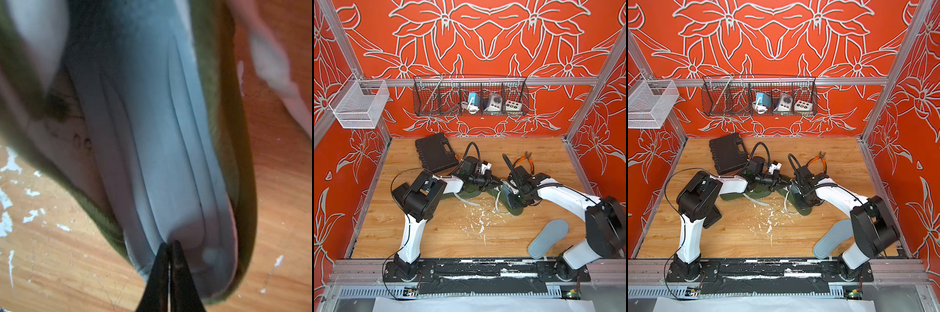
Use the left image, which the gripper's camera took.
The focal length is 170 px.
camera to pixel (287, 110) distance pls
about 111 millimetres

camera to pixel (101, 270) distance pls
about 183 millimetres

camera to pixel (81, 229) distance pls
about 173 millimetres

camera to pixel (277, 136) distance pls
about 117 millimetres

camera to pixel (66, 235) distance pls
about 178 millimetres

